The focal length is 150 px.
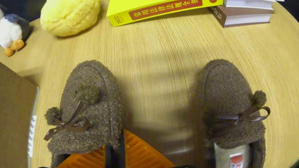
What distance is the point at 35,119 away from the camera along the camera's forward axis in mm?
253

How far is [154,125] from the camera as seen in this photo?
8.88 inches

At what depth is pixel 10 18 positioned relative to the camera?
296 mm

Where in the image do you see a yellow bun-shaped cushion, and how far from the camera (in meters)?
[70, 9], 0.273 meters

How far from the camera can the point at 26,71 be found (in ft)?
1.071

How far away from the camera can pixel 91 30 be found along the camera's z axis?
0.351 meters

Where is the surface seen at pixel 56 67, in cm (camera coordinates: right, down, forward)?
(-21.9, -4.1, 31.2)

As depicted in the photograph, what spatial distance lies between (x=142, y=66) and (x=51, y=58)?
24.6cm

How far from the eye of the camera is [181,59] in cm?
26.9

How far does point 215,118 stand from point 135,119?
124mm

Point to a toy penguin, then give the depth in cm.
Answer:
(5, 28), 30.2 cm

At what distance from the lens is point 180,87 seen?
0.246 m

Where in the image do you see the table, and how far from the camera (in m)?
(158, 54), 0.283 m

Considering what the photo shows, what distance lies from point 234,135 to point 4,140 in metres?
0.337

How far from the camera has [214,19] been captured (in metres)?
0.303

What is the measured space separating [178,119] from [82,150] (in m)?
0.153

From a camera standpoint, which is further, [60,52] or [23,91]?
[60,52]

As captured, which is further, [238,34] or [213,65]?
[238,34]

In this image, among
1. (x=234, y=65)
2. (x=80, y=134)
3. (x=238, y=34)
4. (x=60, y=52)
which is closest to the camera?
(x=80, y=134)

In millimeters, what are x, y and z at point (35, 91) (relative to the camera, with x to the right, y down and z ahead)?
(-250, 26, 274)
